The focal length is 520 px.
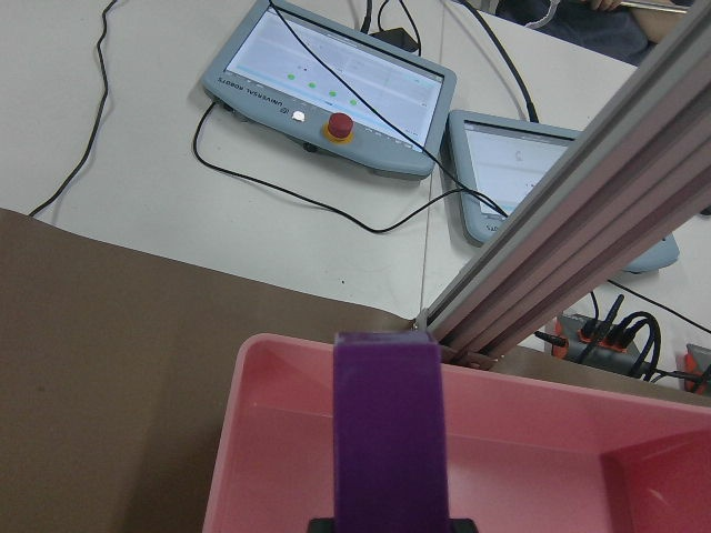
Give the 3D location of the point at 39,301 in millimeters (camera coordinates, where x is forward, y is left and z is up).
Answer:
(357, 219, -22)

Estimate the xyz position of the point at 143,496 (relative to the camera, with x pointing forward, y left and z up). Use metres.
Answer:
(0.314, 0.129, -0.139)

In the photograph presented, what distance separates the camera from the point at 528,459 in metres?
0.391

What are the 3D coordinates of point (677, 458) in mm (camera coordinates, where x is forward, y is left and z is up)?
(365, -228, -134)

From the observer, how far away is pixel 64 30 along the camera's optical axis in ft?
2.085

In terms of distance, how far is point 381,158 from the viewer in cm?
61.8

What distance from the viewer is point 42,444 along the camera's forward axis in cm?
31.4

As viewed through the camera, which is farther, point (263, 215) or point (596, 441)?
point (263, 215)

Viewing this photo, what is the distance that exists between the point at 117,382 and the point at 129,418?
26 mm

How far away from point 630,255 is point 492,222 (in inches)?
13.34

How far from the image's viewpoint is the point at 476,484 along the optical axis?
0.370 m

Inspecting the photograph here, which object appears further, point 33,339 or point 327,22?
point 327,22

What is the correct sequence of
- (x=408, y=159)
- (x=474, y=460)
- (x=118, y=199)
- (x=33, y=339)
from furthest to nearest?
1. (x=408, y=159)
2. (x=118, y=199)
3. (x=474, y=460)
4. (x=33, y=339)

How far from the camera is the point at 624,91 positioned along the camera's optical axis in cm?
22.1

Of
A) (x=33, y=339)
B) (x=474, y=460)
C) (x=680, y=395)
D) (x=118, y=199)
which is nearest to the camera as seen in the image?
(x=33, y=339)

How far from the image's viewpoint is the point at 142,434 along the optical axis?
0.332 metres

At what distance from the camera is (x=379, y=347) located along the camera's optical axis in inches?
5.55

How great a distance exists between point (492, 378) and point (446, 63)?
63.6 cm

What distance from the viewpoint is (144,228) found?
527 mm

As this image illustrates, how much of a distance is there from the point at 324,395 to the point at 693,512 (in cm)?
26.0

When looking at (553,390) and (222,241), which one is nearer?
(553,390)

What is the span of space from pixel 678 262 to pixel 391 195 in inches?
16.49

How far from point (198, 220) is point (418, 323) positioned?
0.275 m
